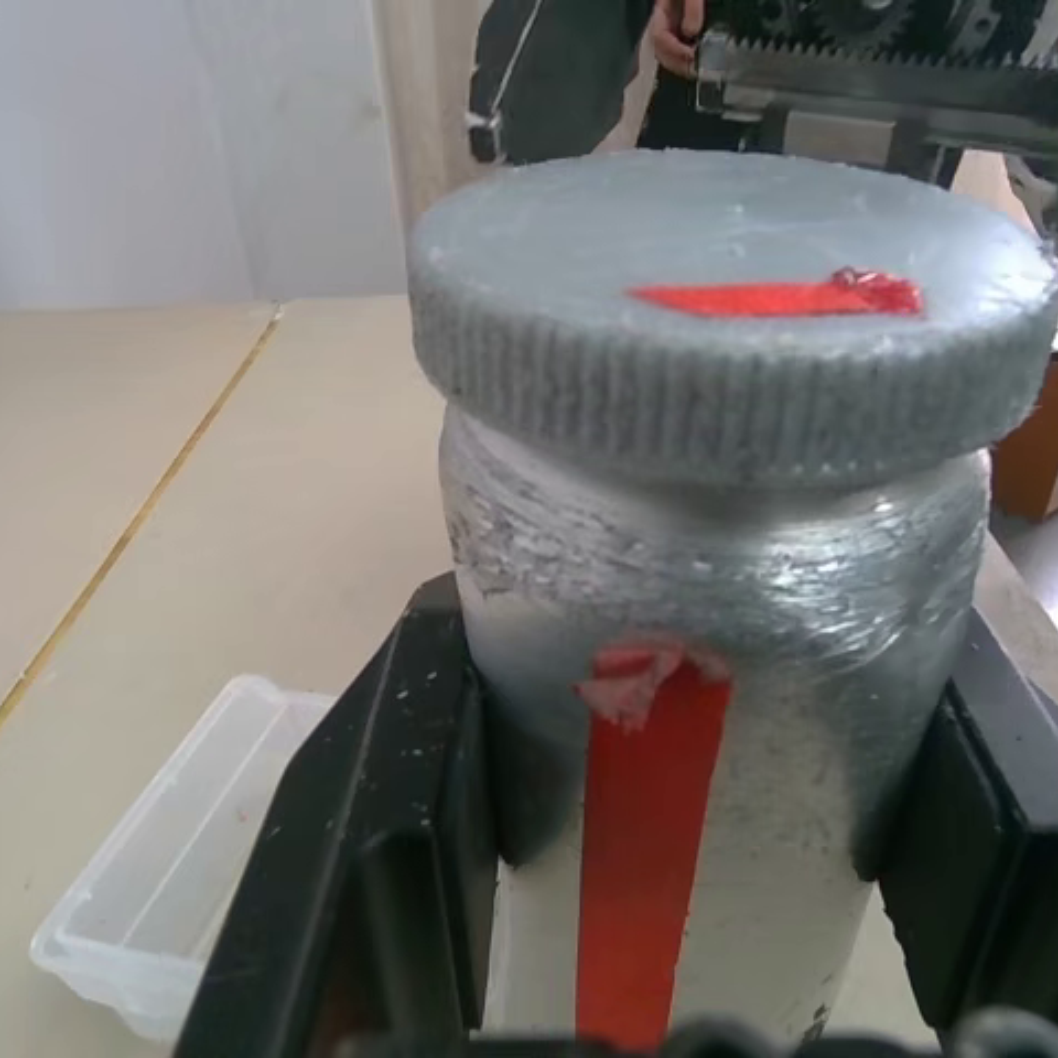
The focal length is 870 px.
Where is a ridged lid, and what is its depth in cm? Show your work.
Position in the image: (532, 336)
Opposite edges: (413, 304), (1051, 332)
Size in the image = sqrt((1051 - 413)**2 + (332 - 304)**2) = 639 px
Physical size ~ 4.3 cm
Depth = focal length * physical size / size in the image = 870 * 4.3 / 639 = 5.9 cm
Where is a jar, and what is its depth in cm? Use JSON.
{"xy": [719, 519], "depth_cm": 5.5}
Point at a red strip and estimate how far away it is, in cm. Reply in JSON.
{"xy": [651, 765], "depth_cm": 6.4}
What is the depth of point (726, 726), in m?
0.061
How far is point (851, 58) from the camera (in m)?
0.132
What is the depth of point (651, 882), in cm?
7.1
